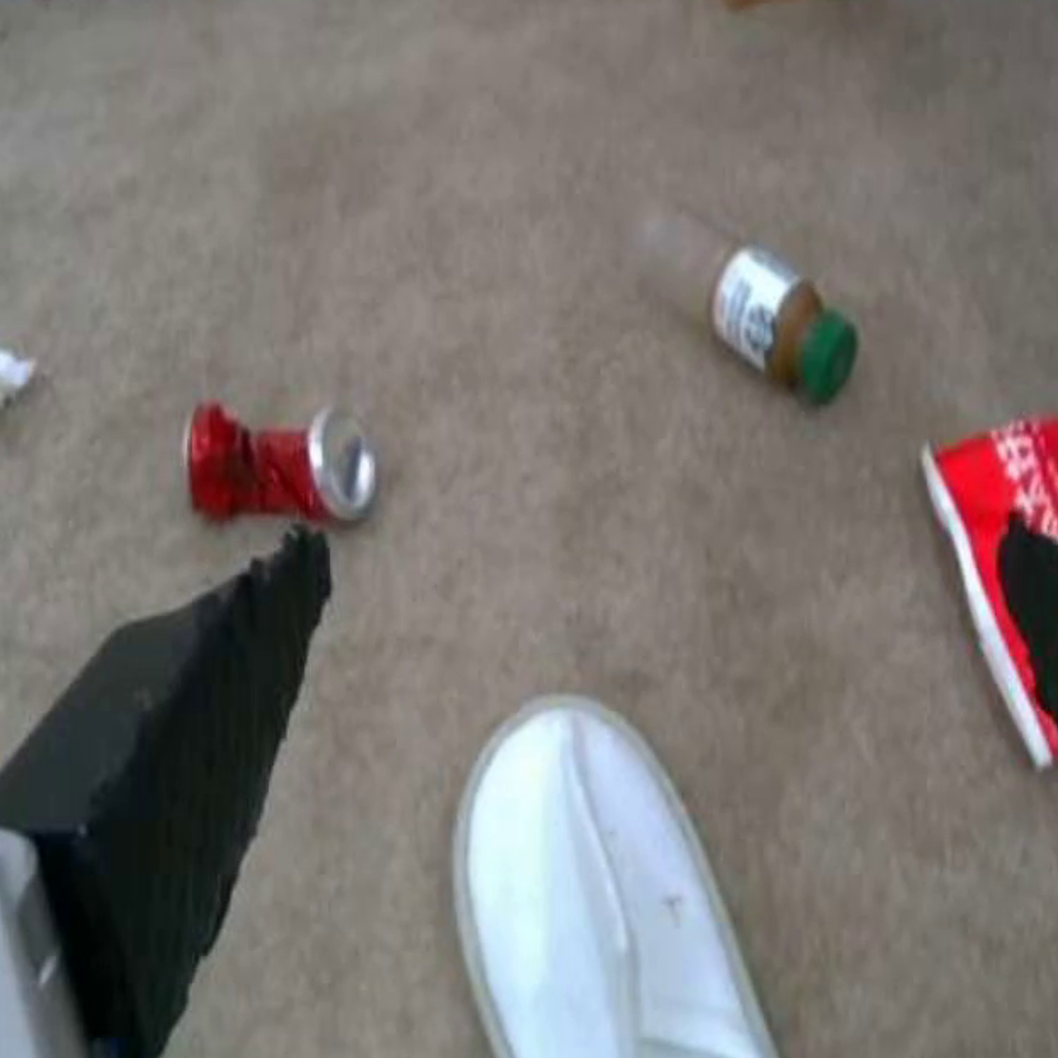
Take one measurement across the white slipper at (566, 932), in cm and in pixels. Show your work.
Actual span: about 11.0 cm
Endpoints: (468, 968), (713, 879)
Apparent span = sqrt((713 - 468)^2 + (968 - 879)^2) = 261 px
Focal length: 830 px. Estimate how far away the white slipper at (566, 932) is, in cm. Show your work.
Depth = focal length * actual span / apparent span = 830 * 11.0 / 261 = 35.0 cm
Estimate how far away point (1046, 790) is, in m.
0.389
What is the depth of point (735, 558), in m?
0.479
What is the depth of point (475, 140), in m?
0.774
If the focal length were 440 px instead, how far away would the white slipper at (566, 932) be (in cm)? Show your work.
Depth = focal length * actual span / apparent span = 440 * 11.0 / 261 = 18.5 cm
